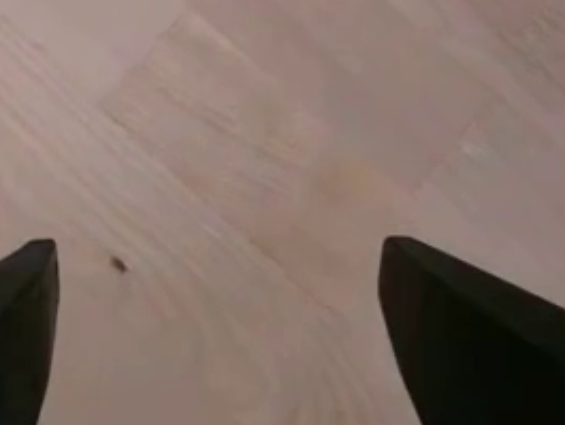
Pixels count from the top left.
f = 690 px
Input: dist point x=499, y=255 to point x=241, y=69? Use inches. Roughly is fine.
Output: 4 inches
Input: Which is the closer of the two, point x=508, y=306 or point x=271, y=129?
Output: Point x=508, y=306
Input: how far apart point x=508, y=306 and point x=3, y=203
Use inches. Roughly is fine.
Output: 7 inches
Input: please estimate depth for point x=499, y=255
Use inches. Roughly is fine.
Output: 10 inches
